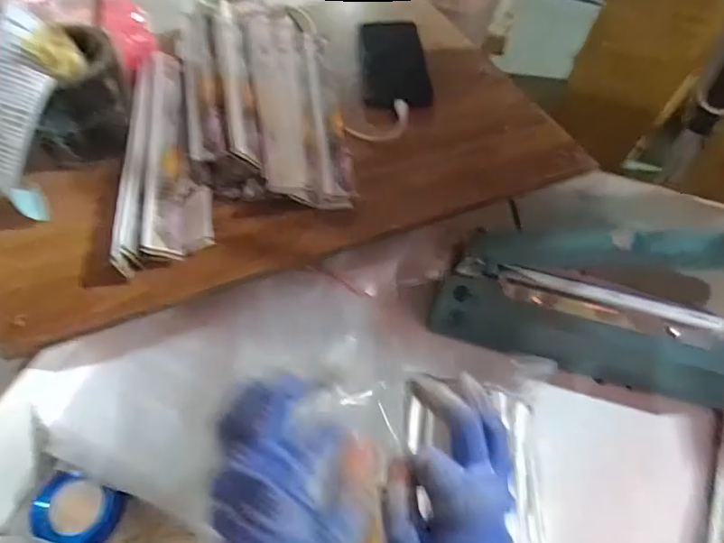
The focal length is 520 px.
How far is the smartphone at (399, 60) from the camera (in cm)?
60.8
